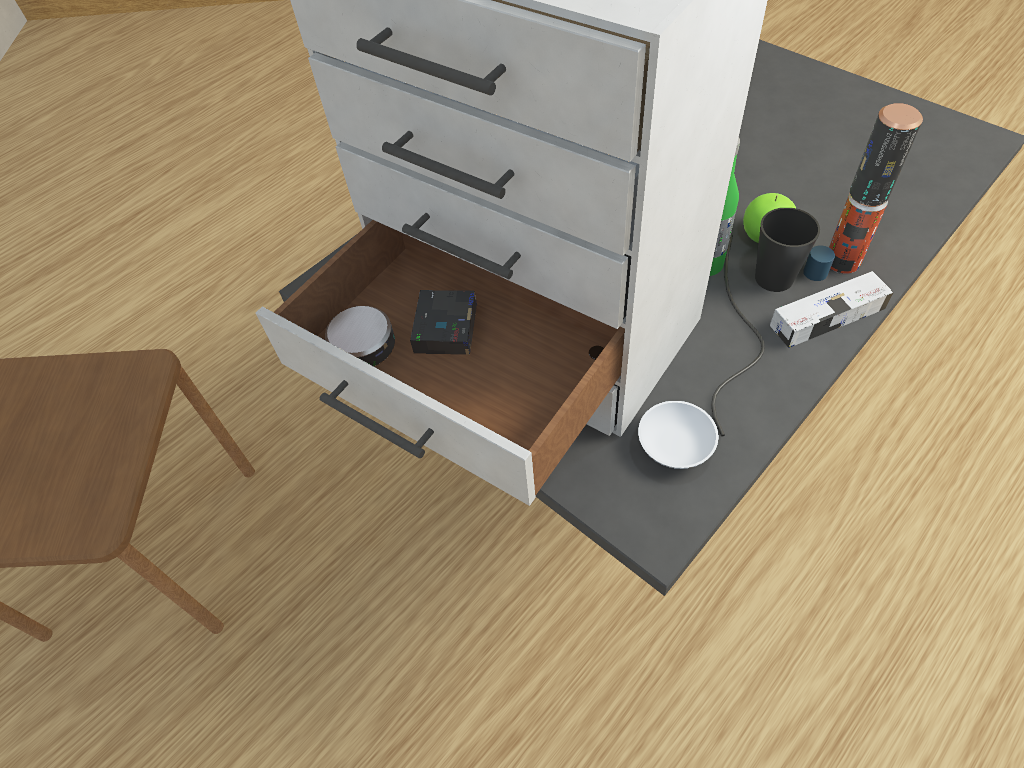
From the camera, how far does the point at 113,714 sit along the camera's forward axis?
1.53 meters

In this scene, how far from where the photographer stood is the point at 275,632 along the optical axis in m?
1.60

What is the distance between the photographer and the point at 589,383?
2.737 ft

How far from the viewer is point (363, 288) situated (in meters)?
1.04

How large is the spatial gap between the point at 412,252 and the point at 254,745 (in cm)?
104.9

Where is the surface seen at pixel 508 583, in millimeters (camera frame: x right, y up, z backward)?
(-8, -434, -1634)

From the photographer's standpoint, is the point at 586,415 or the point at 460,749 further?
the point at 460,749

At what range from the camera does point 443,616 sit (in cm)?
160.1

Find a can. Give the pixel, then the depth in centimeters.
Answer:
(854, 235), 109.6 centimeters

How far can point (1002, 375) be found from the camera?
1.86m

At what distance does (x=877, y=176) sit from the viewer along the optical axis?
101.0cm

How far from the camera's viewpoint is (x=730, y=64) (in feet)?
2.39

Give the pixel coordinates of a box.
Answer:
(444,322)

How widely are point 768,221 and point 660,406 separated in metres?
0.34

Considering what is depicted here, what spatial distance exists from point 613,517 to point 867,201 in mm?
568

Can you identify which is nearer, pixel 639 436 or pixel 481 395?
pixel 481 395

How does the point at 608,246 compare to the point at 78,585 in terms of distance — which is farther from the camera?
the point at 78,585

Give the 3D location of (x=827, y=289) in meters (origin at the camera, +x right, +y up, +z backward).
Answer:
(0.461, 0.138, -1.098)

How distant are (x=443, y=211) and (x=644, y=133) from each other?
29.6 centimetres
